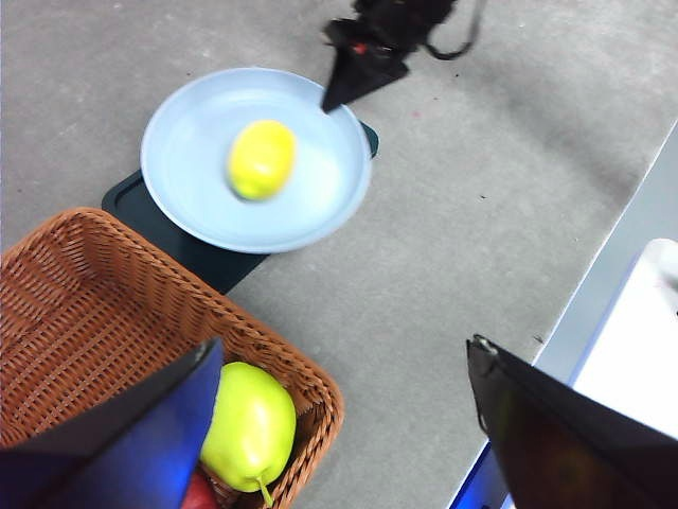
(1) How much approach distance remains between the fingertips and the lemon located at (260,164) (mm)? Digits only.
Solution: 342
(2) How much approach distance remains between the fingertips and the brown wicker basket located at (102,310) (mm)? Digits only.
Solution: 262
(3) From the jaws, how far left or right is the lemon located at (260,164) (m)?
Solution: left by 0.082
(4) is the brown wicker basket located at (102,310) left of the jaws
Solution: yes
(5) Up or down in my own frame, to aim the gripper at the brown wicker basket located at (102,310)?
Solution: down
